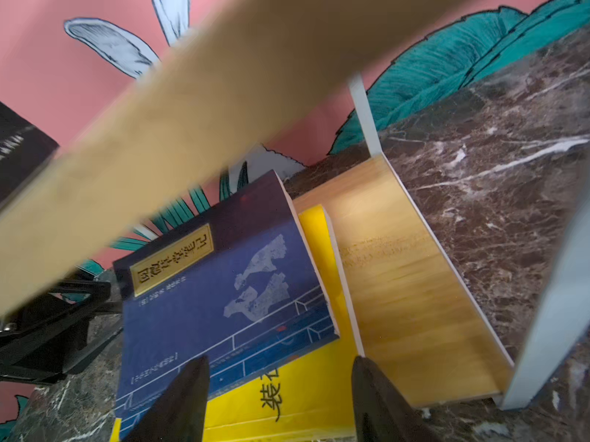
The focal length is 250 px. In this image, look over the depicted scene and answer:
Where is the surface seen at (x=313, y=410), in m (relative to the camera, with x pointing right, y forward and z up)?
(0.009, 0.126, -0.092)

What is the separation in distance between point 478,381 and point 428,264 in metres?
0.07

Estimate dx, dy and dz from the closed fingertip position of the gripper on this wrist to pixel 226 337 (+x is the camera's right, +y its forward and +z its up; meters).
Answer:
(-0.038, 0.068, -0.020)

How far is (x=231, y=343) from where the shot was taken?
15.6cm

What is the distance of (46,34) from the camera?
0.27 metres

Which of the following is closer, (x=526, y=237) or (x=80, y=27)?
(x=526, y=237)

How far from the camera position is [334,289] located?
0.16 metres

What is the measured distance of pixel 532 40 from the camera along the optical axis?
0.30 metres

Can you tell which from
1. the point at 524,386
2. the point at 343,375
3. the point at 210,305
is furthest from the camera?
the point at 210,305

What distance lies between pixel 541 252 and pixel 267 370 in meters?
0.20

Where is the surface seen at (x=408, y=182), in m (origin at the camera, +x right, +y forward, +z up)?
(0.117, 0.272, 0.037)

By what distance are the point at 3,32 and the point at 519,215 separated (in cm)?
55.0

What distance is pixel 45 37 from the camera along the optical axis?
27.6cm

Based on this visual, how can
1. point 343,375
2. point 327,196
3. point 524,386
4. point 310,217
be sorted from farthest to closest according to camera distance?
1. point 327,196
2. point 310,217
3. point 343,375
4. point 524,386

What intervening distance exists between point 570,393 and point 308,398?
13.8cm

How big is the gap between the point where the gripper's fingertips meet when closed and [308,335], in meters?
0.06

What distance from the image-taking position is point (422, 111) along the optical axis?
12.71 inches

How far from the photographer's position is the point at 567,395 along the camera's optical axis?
5.48 inches

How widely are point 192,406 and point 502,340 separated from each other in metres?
0.19

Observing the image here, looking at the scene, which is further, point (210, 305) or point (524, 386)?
point (210, 305)

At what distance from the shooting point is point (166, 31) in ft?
0.92

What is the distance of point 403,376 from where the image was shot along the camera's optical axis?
0.14 m

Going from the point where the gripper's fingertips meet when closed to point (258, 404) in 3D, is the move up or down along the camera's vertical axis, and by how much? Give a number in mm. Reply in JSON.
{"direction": "down", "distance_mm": 49}

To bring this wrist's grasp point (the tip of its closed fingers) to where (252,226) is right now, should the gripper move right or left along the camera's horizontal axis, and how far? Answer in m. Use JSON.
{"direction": "left", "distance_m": 0.028}

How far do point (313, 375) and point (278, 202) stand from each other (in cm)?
12.1

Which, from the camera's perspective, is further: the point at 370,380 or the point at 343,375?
the point at 343,375

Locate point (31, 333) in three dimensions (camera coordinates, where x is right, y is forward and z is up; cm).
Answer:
(-20.8, 17.9, -8.3)
